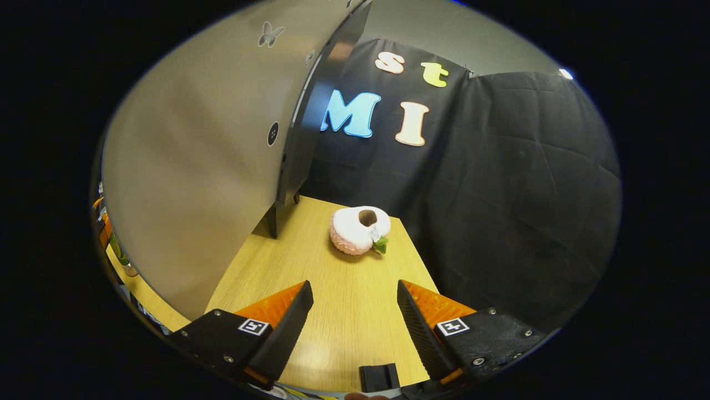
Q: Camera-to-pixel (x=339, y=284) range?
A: 13.8 in
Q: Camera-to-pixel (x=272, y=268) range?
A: 12.9 in
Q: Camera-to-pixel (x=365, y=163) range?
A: 34.0 in
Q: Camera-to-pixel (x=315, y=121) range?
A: 17.6 in
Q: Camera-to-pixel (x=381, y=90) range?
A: 30.5 in
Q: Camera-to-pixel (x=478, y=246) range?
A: 24.3 in
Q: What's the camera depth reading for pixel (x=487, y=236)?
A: 23.2 in
